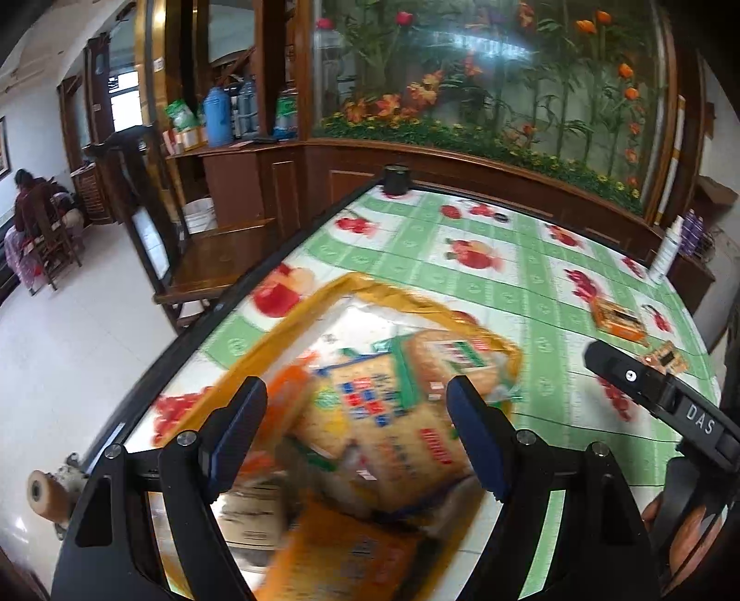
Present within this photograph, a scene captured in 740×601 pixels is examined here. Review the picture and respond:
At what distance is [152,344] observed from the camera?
3.909 feet

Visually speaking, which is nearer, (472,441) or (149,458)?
(149,458)

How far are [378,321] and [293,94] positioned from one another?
136.5cm

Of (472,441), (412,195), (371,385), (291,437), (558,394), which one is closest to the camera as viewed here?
(472,441)

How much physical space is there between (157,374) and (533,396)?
35.8 cm

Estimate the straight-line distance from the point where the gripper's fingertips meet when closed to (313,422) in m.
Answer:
0.063

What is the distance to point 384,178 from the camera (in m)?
0.564

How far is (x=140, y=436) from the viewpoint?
0.173 meters

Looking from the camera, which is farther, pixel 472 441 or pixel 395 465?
pixel 395 465

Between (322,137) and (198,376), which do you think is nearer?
(198,376)

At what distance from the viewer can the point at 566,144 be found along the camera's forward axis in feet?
2.834

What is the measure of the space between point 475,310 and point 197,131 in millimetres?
1866

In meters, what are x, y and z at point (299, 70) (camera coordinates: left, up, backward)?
(0.267, 1.111, -1.001)

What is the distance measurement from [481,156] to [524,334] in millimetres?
1095

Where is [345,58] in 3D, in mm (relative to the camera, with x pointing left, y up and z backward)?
(46, 1139, -958)

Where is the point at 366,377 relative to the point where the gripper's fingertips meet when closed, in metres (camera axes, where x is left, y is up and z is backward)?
(-0.008, -0.016, -0.059)

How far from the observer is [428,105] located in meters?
0.989

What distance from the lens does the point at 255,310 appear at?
0.292 metres

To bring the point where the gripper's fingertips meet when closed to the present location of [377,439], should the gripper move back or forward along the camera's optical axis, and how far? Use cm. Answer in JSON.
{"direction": "forward", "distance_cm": 2.6}

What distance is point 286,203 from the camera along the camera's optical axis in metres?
1.418

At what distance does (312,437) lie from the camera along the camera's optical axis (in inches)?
6.44

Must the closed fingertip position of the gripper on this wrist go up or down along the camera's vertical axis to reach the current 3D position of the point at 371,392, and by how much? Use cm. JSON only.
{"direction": "down", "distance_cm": 2.4}

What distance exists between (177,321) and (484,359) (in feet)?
3.059

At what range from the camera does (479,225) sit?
0.477 metres

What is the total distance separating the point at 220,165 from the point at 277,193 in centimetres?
37.3

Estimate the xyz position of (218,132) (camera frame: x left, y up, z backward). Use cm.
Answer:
(75.5, 94.6, -123.8)

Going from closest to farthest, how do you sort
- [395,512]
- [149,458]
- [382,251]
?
[149,458] < [395,512] < [382,251]
